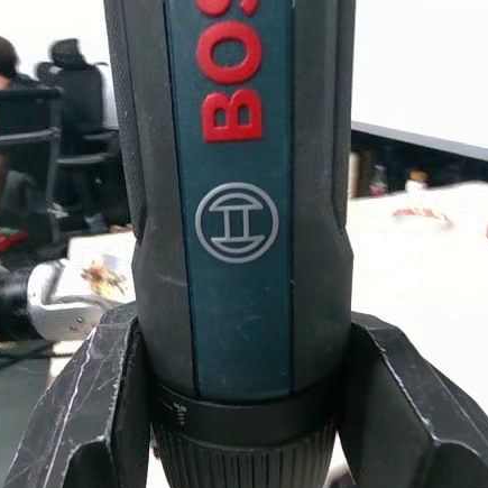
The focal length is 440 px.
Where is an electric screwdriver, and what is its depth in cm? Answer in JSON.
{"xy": [233, 89], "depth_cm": 6.0}
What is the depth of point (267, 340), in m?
0.069
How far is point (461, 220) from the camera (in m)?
0.720
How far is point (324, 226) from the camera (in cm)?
6.6
